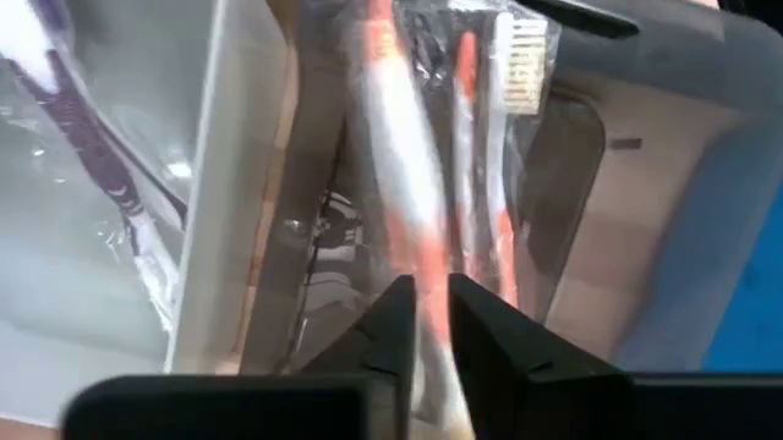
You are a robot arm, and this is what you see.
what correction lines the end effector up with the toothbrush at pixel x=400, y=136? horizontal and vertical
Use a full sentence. Aiming the tool tip at the toothbrush at pixel x=400, y=136 without moving forward requires 0.010 m to the left and 0.037 m up.
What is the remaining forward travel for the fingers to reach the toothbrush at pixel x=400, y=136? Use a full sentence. The forward offset of the toothbrush at pixel x=400, y=136 from the gripper's fingertips along the approach axis is 0.026 m.
